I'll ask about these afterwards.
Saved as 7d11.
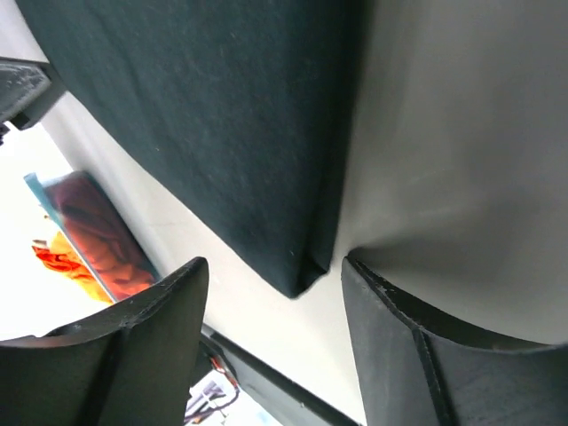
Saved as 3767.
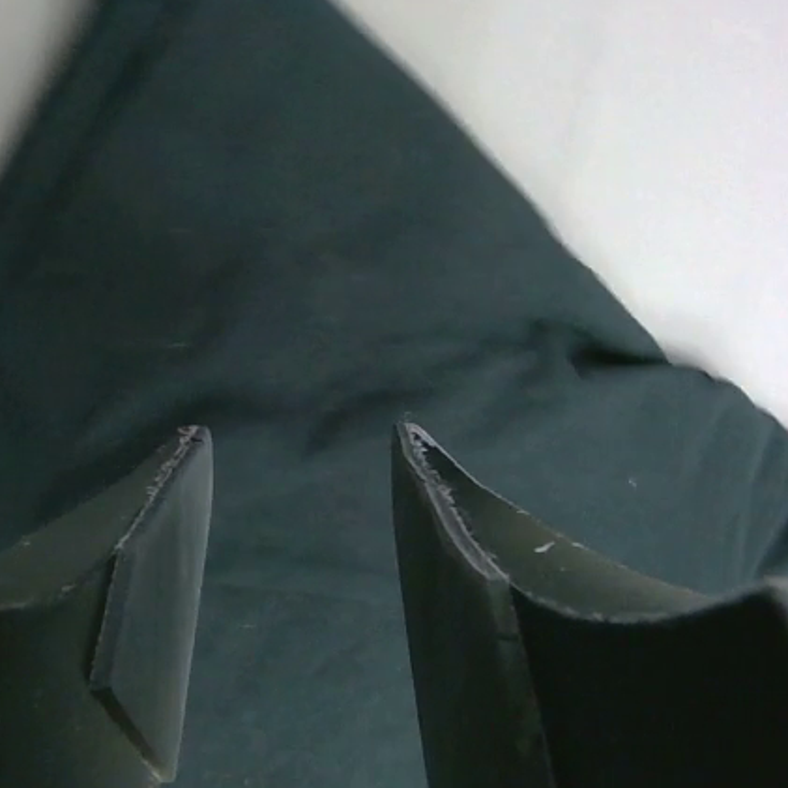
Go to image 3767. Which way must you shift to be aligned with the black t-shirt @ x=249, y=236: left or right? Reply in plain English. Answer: Left, as far as I can tell.
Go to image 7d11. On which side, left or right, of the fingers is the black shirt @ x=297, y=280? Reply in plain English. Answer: That's right.
